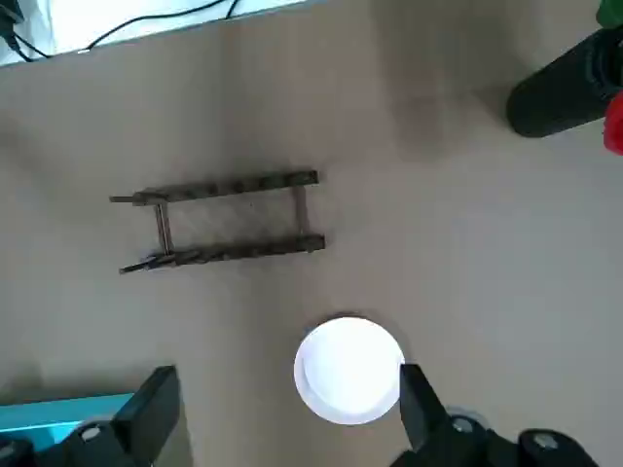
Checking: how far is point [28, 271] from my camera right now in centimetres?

roughly 66.2 centimeters

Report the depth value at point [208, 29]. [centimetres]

roughly 61.9 centimeters

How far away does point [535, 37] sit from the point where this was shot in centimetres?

roughly 59.3 centimeters

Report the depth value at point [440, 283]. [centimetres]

roughly 62.7 centimeters

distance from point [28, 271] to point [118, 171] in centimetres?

roughly 24.4 centimeters

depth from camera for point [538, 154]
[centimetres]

roughly 60.5 centimeters

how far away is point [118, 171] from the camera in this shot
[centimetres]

roughly 64.2 centimeters

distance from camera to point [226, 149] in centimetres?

roughly 63.0 centimeters

